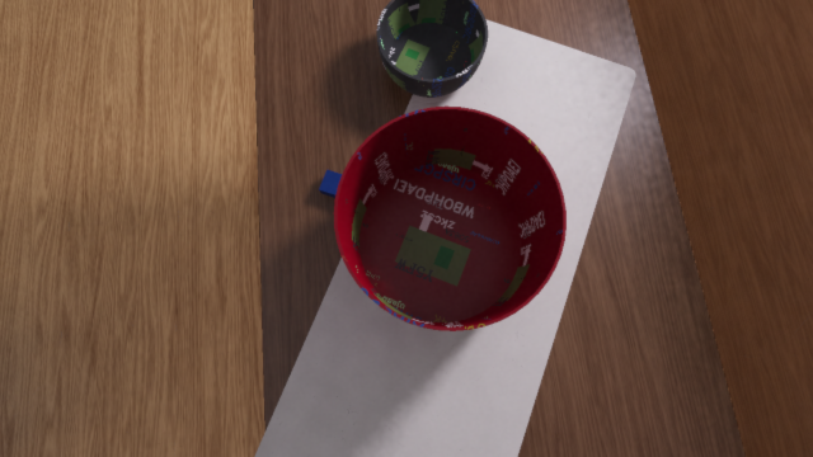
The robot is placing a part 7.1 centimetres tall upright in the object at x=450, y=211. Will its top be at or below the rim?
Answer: Yes.
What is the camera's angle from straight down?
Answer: 13°.
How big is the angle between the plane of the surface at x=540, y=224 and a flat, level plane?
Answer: 87°.
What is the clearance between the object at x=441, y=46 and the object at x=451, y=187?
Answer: 7.6 centimetres.
